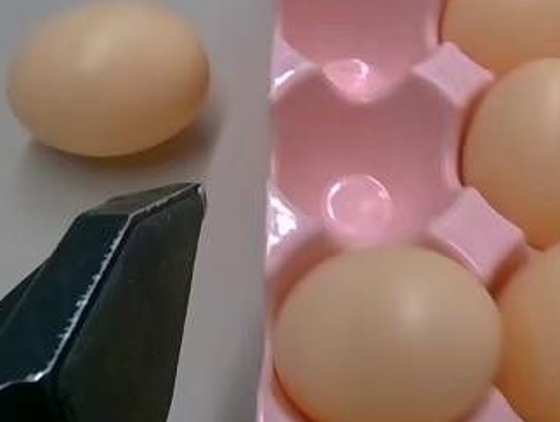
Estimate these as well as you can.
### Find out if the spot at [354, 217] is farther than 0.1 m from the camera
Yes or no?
Yes

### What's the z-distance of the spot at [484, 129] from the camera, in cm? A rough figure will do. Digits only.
17

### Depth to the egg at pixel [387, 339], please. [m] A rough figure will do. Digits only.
0.13

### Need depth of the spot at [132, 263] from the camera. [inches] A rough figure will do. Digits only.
3

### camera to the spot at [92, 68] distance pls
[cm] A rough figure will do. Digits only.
17

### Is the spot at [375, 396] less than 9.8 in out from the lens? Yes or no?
Yes

